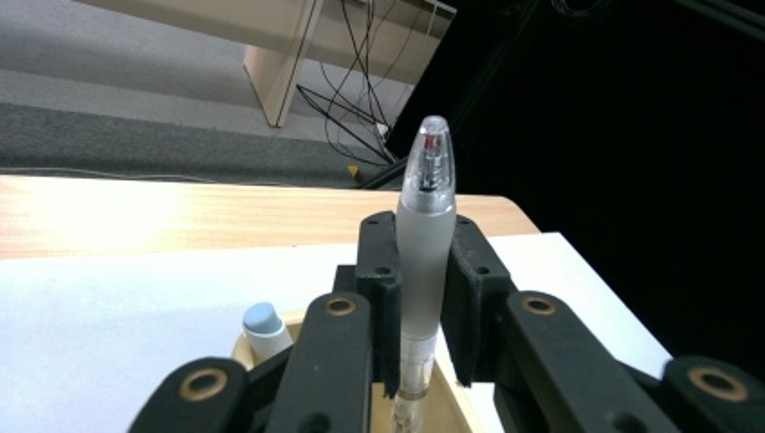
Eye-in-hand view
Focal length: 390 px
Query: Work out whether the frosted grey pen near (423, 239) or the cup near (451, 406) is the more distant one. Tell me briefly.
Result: Probably the cup.
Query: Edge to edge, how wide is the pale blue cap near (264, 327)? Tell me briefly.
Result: The pale blue cap near (264, 327): about 1.1 cm.
